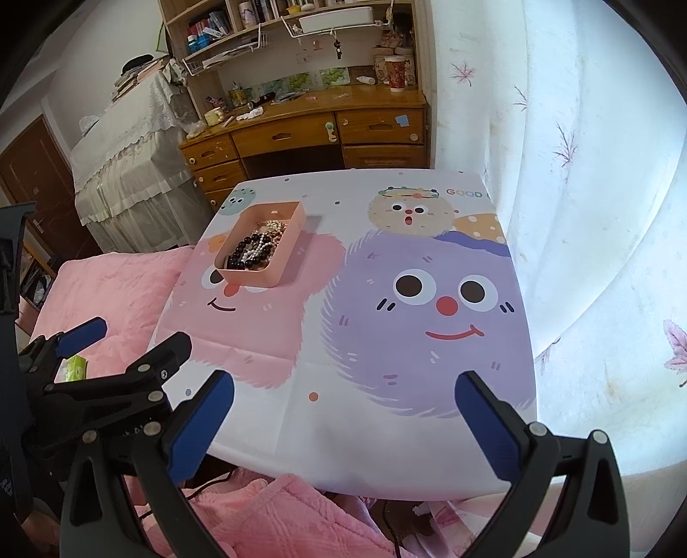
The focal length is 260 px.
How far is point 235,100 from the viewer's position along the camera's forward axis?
3.805 feet

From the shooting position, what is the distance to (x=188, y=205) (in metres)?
1.280

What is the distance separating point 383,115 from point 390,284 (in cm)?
78.1

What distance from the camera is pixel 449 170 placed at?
56.8 cm

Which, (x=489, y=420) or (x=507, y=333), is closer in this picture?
(x=489, y=420)

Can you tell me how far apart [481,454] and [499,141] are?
0.504 metres

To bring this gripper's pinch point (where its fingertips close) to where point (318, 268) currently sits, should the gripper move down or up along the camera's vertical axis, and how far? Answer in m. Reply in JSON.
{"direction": "up", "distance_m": 0.082}

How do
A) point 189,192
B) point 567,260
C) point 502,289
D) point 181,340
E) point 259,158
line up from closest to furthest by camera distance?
point 181,340, point 567,260, point 502,289, point 259,158, point 189,192

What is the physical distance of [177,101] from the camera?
36.43 inches

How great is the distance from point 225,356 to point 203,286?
176 mm

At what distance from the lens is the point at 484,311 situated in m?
0.353

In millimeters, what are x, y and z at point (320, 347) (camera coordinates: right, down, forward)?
(-34, 74, 365)

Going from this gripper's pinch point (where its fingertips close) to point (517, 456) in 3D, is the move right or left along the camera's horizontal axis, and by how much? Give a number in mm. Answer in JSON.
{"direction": "right", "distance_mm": 53}

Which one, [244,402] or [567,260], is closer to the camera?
[567,260]

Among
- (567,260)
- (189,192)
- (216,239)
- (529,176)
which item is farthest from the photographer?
(189,192)

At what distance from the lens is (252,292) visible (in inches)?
17.39

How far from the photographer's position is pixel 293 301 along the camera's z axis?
16.41 inches

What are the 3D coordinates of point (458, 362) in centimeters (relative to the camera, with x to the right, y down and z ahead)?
(15.1, 9.0, 32.0)

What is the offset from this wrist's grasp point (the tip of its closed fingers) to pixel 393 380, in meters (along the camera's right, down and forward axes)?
(0.062, 0.073, 0.193)

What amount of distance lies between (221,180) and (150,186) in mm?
470

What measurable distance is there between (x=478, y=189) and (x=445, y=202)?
110 millimetres

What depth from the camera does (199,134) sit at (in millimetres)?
992

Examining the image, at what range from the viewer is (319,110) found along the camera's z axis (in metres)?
0.834

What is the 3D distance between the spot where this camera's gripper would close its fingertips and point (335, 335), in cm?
24.4

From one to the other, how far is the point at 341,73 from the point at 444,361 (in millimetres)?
1504

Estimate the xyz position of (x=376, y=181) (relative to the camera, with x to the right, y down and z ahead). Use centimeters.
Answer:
(7.4, -26.8, 57.2)
